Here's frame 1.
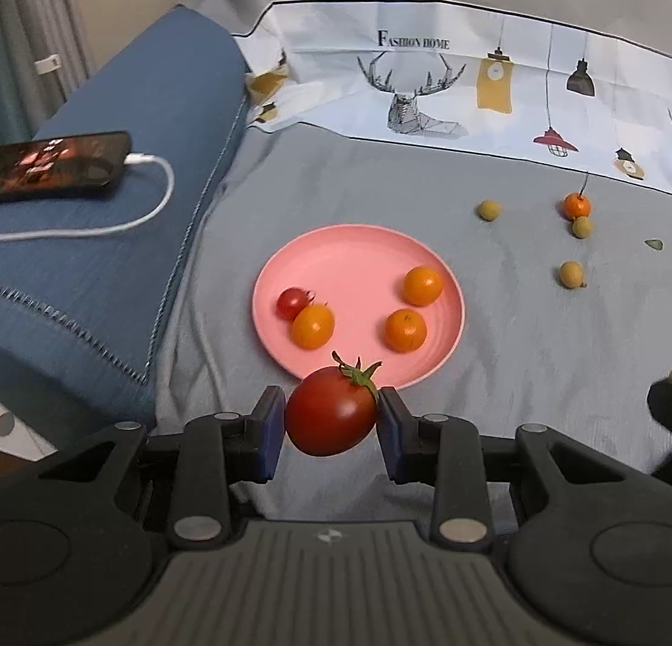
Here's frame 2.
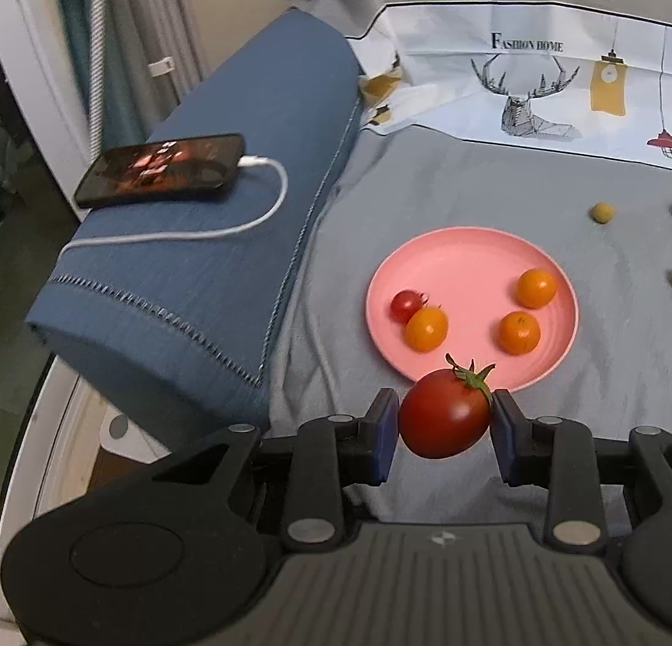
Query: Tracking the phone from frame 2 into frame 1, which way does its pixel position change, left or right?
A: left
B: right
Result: A
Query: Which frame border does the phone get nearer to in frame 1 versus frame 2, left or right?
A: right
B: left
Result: B
